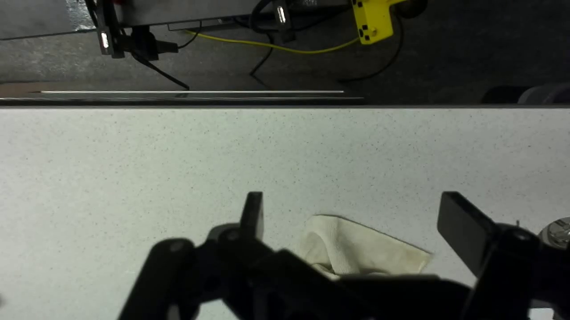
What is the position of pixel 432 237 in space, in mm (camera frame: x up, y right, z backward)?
(-110, 211, -472)

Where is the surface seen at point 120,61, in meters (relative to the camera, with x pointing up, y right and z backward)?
(0.387, -0.641, -1.260)

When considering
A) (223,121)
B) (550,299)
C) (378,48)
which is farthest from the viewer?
(378,48)

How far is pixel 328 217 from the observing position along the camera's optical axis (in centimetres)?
45.6

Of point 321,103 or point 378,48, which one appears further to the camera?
point 378,48

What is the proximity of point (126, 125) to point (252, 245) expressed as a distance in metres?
0.396

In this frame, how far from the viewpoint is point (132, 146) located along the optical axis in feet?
1.473

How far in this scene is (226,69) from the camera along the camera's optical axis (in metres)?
1.245

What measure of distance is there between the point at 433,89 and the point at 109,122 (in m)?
1.149

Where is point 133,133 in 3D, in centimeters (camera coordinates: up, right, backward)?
(3.8, -20.7, -44.4)

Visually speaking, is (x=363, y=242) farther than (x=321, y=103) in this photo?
Yes

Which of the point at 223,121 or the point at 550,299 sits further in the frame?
the point at 223,121

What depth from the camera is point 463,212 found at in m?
0.136

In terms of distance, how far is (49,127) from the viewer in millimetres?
446

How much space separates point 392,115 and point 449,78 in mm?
966

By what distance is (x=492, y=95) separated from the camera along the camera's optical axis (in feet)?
4.009

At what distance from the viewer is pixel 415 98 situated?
4.113 ft

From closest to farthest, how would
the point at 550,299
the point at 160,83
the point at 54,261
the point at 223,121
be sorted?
the point at 550,299, the point at 223,121, the point at 54,261, the point at 160,83

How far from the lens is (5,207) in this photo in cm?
48.5

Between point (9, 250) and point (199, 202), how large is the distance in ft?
1.040

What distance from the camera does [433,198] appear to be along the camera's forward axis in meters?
0.454

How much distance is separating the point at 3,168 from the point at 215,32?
897mm

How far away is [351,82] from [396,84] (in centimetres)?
17.2
